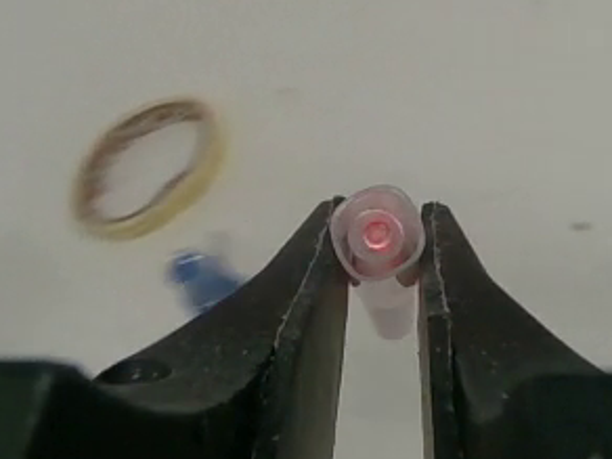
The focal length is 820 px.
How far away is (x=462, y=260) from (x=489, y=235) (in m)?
0.356

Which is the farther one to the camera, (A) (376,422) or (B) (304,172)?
(B) (304,172)

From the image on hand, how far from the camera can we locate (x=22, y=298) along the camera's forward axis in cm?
52.6

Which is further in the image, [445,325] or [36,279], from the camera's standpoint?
[36,279]

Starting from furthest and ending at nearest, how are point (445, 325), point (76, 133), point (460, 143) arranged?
point (76, 133) → point (460, 143) → point (445, 325)

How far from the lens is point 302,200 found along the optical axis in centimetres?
50.1

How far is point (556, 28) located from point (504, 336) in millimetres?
459

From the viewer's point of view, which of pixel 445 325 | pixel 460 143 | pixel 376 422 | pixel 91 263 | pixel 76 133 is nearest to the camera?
pixel 445 325

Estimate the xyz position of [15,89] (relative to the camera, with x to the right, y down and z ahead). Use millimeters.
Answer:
(-203, -100, 602)

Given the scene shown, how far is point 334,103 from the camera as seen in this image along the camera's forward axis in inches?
20.62

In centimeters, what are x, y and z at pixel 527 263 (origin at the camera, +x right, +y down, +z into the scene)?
(12.1, 1.9, 44.5)

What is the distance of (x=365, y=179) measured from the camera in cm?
49.5

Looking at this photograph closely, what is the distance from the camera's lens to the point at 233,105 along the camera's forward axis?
54.4cm

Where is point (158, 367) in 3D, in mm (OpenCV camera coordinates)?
(-14, 13, 81)

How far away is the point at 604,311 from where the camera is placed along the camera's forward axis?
0.422 m

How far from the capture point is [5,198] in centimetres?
56.3

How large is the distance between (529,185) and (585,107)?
0.203ft

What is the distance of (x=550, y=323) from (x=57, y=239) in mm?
304

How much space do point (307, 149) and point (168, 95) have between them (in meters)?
0.111

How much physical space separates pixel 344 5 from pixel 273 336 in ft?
1.622

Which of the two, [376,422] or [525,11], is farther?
[525,11]

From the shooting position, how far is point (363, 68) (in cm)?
53.0

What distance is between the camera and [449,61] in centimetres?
51.3
